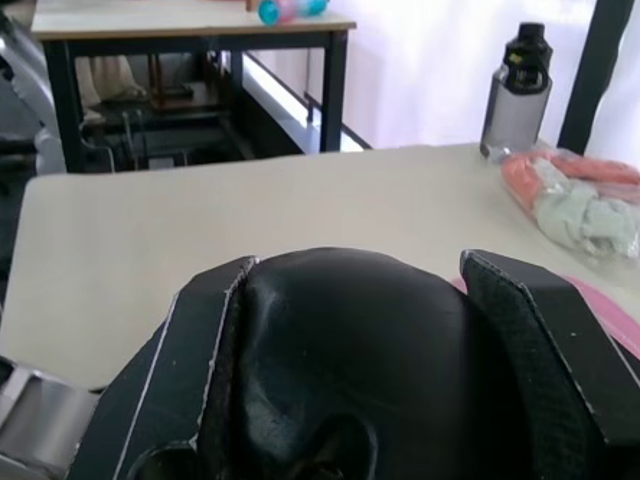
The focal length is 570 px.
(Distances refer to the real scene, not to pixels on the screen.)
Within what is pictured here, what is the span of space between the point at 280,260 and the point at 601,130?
40.81 inches

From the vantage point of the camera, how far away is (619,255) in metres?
0.60

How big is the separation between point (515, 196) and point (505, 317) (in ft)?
2.19

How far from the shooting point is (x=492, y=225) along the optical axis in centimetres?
70.2

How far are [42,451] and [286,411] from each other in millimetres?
293

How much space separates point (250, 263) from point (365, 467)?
0.116 ft

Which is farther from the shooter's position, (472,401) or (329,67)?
(329,67)

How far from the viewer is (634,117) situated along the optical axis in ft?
2.99

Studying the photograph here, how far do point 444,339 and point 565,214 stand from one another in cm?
62.1

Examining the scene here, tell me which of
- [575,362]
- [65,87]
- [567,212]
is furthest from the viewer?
[65,87]

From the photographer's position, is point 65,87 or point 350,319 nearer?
point 350,319

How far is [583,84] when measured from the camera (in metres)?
0.97

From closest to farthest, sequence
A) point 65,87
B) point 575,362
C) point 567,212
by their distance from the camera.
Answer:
point 575,362
point 567,212
point 65,87

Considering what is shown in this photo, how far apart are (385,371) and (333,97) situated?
1.59 m

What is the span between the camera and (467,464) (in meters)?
0.07

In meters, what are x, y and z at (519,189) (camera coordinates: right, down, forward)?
(0.247, -0.063, 0.695)

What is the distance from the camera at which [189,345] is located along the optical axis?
0.221 feet

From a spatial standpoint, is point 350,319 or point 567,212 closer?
point 350,319

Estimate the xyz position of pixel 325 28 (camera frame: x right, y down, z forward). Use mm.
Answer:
(13, -561, 1473)

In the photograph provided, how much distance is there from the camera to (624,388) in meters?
0.06

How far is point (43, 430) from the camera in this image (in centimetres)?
30.7

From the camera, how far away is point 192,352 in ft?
0.22

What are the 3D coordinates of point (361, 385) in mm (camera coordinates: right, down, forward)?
(5, 17, 66)
